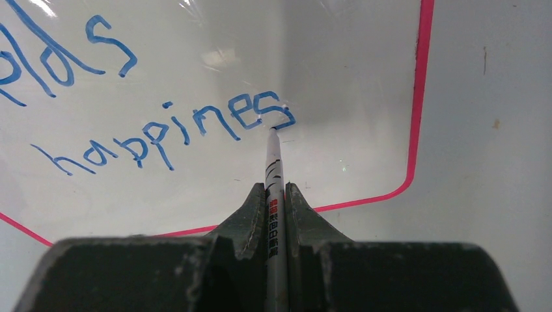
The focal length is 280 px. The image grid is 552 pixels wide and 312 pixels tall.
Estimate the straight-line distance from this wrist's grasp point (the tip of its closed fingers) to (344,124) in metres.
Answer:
0.067

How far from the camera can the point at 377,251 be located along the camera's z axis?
0.033 meters

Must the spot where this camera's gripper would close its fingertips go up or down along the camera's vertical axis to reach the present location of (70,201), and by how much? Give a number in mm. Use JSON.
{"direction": "down", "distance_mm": 20}

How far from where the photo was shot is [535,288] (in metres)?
0.237

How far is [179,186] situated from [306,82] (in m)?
0.130

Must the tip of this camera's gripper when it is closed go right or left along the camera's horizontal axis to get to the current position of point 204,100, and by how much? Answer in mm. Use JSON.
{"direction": "left", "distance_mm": 44}

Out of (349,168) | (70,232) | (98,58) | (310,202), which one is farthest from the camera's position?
(70,232)

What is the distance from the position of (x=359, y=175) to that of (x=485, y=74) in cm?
11.7

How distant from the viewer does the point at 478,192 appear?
24.7 cm

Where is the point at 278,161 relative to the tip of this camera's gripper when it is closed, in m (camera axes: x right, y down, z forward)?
(0.001, -0.015, 0.003)

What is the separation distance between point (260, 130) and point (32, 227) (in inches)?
9.42

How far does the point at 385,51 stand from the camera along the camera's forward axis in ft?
0.490

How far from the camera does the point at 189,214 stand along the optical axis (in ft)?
0.806

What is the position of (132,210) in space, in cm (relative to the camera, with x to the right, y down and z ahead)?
(-12.6, 4.6, 24.1)

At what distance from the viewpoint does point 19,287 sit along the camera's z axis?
318mm

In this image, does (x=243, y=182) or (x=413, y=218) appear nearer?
(x=243, y=182)

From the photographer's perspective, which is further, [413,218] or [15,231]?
[15,231]

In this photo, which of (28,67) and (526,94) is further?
(526,94)

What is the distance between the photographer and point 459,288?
31 millimetres

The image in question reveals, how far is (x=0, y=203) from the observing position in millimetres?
230

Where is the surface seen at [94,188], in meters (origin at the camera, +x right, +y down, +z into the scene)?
(-0.146, 0.025, 0.220)

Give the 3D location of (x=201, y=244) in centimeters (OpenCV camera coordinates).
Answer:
(-0.9, 1.1, 3.4)

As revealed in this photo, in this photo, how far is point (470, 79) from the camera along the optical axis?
206 mm

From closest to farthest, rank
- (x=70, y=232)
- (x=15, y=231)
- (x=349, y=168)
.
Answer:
(x=349, y=168)
(x=70, y=232)
(x=15, y=231)

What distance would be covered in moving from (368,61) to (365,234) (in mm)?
169

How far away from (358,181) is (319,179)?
0.032m

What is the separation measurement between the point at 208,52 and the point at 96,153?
0.115m
